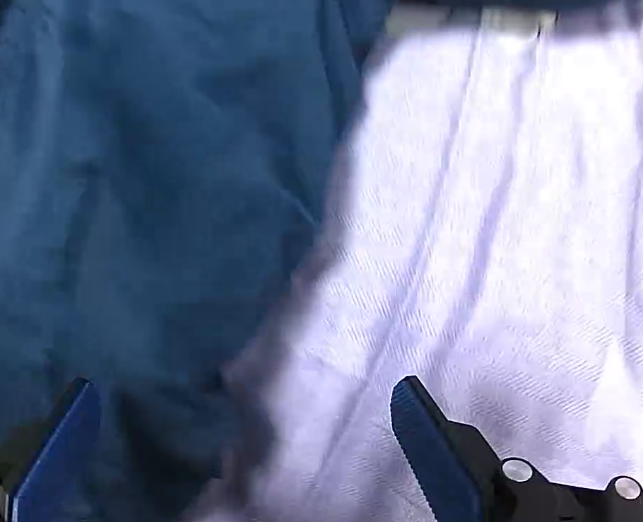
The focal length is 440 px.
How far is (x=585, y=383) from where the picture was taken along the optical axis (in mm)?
133

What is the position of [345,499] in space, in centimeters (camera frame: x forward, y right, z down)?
(15.8, 1.3, 9.6)

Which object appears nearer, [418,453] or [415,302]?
[418,453]

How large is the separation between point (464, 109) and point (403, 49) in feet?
0.127

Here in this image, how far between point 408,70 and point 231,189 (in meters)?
0.091

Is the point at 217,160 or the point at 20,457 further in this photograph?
the point at 217,160

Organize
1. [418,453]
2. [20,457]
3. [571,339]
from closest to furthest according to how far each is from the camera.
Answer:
[20,457]
[418,453]
[571,339]

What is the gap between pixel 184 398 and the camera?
161 millimetres

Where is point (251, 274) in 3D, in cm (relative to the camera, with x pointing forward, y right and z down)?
(16.3, -2.6, 0.5)

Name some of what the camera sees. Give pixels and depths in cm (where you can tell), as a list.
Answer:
- jacket [119, 102]
- lilac sheet [563, 263]: 14.3 cm

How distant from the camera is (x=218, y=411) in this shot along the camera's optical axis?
0.165 meters

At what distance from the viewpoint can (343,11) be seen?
0.542 ft

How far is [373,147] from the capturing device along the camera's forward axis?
17.2 cm

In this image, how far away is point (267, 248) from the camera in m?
0.162

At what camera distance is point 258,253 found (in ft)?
0.531

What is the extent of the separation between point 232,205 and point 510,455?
0.142 metres

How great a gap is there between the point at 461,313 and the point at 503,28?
0.395 ft

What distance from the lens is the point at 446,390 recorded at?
15.2 centimetres
